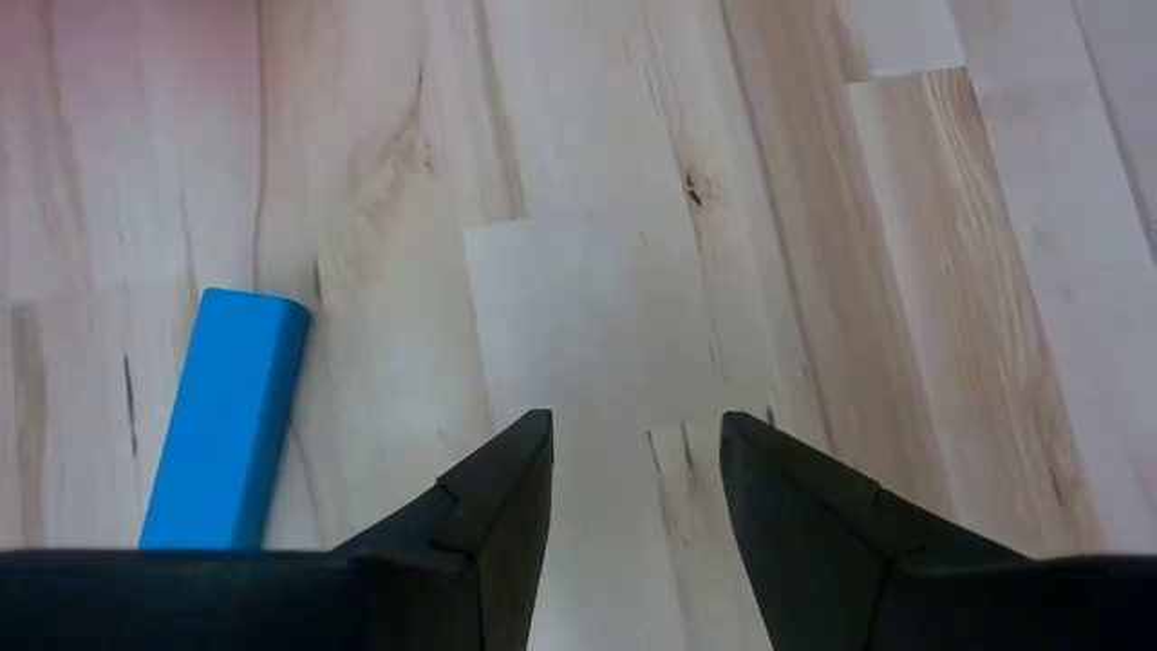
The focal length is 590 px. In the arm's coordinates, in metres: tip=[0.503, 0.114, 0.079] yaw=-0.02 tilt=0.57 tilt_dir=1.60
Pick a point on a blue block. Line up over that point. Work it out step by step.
Blue block: at (250, 326)
Spot straight below the gripper: (626, 443)
Gap right in the picture ≈ -0.101 m
Gap up in the picture ≈ 0.030 m
Picture right, in the arm's axes = (cos(yaw), sin(yaw)) = (cos(-0.02), sin(-0.02)) = (1.000, -0.020)
Picture up, in the arm's axes = (-sin(yaw), cos(yaw)) = (0.020, 1.000)
Move = gap right * picture right + gap up * picture up = -0.101 * (1.000, -0.020) + 0.030 * (0.020, 1.000) = (-0.100, 0.032) m
New position = tip + move = (0.503, 0.114) + (-0.100, 0.032) = (0.403, 0.146) m
Length of the move = sqrt((-0.100)^2 + 0.032^2) = 0.105 m
Already lined up (within 0.02 m)? 0.105 >= 0.02, so no
